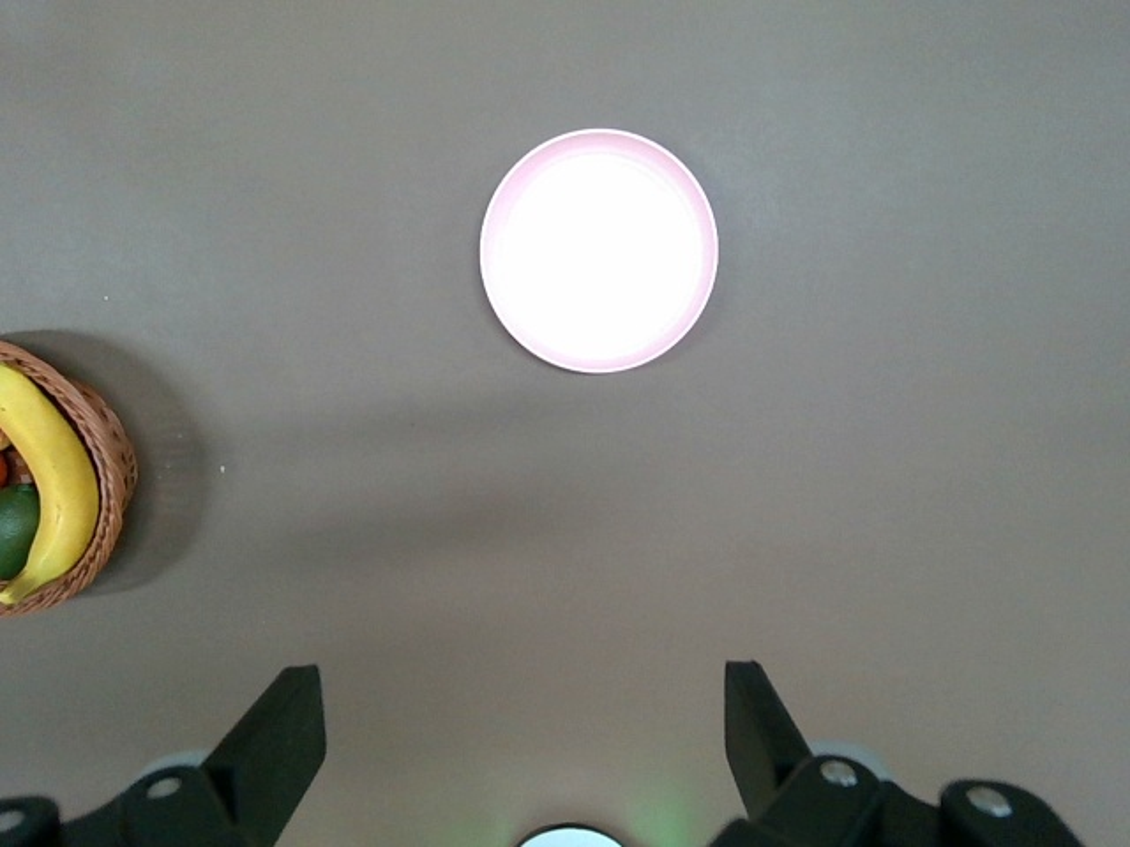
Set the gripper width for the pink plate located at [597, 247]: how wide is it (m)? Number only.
0.196
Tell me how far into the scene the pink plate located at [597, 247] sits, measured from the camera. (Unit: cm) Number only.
57.3
